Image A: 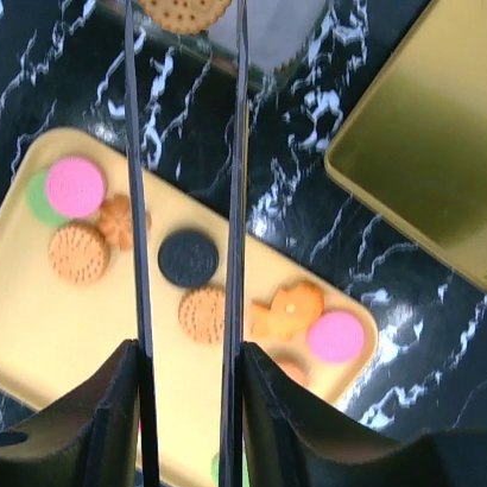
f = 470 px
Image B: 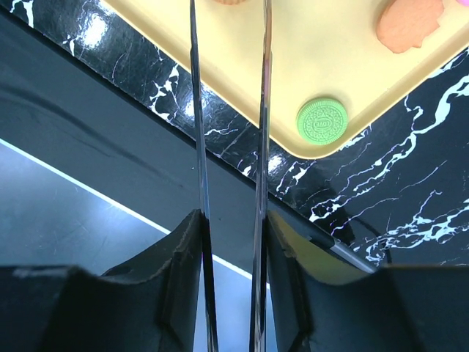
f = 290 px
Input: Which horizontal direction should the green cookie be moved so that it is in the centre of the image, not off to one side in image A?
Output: Right
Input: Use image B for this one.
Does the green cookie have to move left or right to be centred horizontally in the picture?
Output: Left
